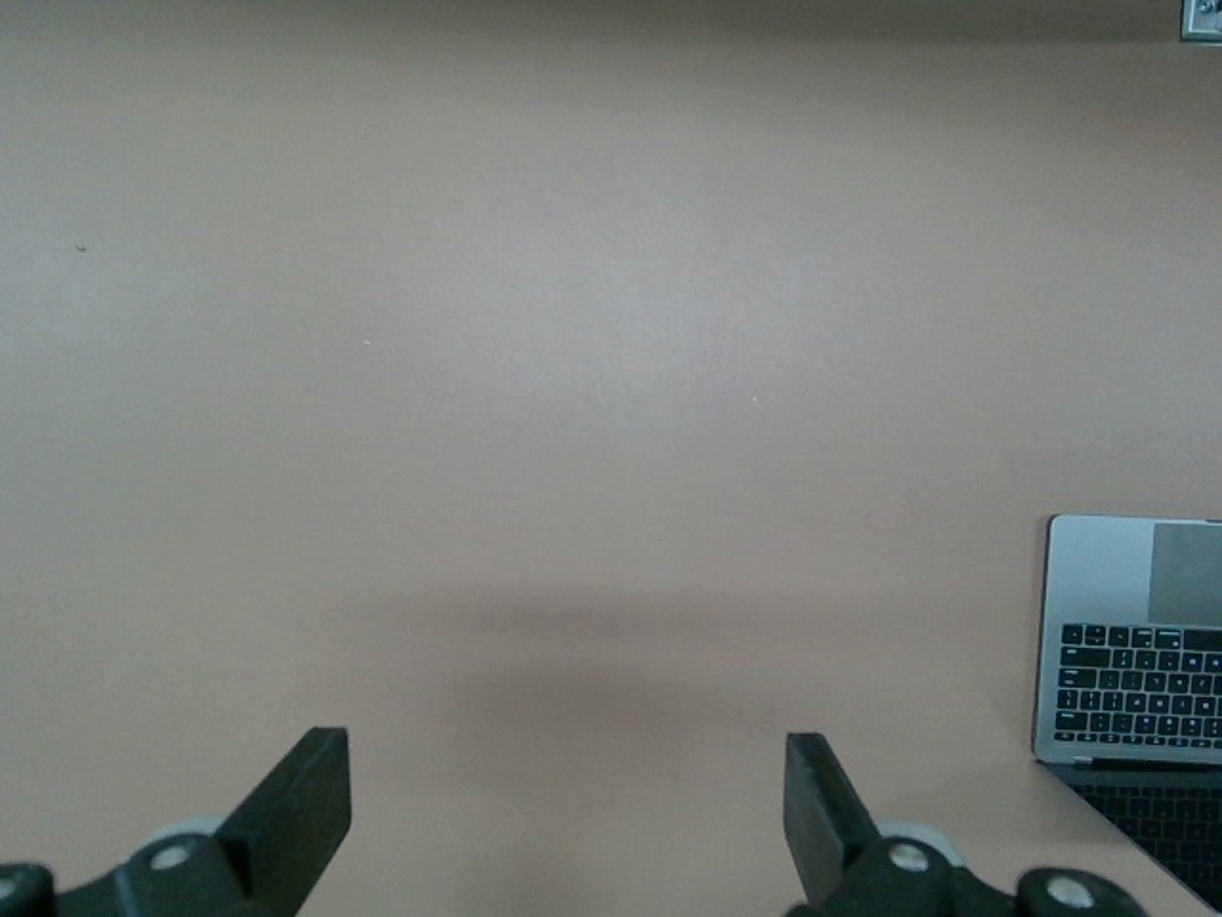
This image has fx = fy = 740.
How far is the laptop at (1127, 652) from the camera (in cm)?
56.9
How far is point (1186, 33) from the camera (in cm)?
59.0
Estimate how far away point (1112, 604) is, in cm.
61.2
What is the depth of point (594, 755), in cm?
63.6
